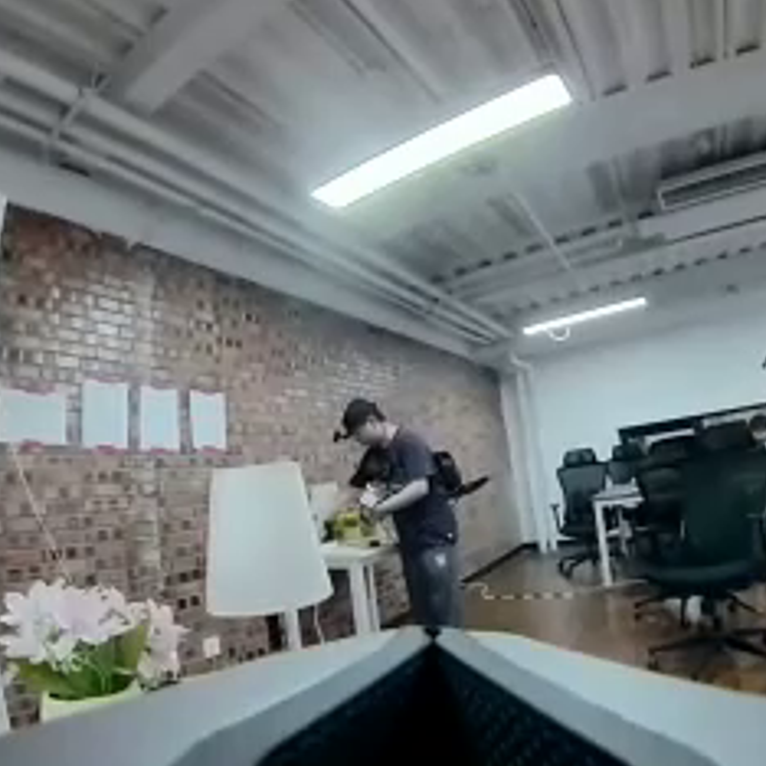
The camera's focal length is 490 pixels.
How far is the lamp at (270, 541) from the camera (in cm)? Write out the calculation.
Real size ≈ 16.8 cm
Edges: (270, 466), (270, 613)
Size in pixels = 613 − 466 = 147 px
Depth = focal length × real size / size in pixels = 490 × 16.8 / 147 = 56.0 cm
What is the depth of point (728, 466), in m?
2.327
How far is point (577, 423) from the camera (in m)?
5.417
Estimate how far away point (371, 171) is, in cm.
197.9
